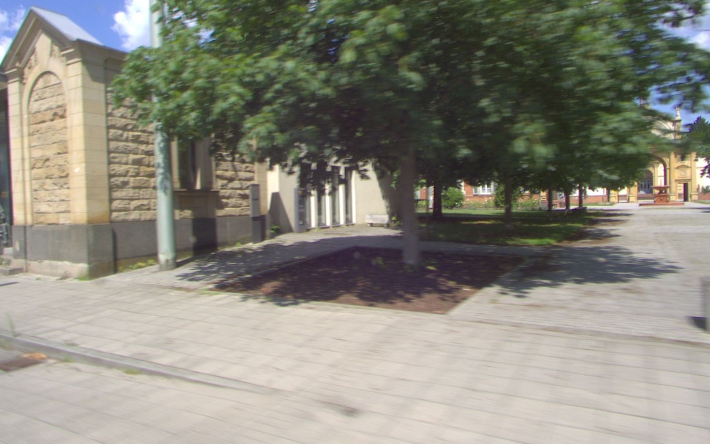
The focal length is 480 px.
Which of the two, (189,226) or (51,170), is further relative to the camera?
(189,226)

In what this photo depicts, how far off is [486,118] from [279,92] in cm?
265

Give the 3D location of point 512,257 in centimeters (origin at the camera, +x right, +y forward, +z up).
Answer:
(345, 1073, -74)

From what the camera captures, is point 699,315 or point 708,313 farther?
point 699,315

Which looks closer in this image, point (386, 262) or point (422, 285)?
point (422, 285)

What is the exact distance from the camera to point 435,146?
6.06 metres

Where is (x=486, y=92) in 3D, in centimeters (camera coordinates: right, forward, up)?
(173, 635, 164)

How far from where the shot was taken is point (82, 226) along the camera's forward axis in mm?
9338

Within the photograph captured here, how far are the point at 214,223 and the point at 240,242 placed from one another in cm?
103

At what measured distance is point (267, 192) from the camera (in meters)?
14.0

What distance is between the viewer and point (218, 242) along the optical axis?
40.6 feet

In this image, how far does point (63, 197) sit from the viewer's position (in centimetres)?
984

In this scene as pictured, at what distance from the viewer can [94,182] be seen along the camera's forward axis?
30.9 feet

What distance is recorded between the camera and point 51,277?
32.8 ft

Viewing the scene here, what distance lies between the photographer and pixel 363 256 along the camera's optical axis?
11.4m

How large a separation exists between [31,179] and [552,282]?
10.8 metres

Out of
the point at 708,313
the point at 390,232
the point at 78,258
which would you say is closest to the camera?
the point at 708,313

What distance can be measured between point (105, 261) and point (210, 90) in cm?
582

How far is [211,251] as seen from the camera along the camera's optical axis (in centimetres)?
1218

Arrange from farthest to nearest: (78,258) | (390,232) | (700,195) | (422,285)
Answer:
(700,195) → (390,232) → (78,258) → (422,285)

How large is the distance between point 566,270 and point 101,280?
881 centimetres

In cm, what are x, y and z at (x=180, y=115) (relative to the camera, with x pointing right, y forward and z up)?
(-287, 781, 168)

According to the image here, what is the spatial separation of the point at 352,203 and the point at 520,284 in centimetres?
1313
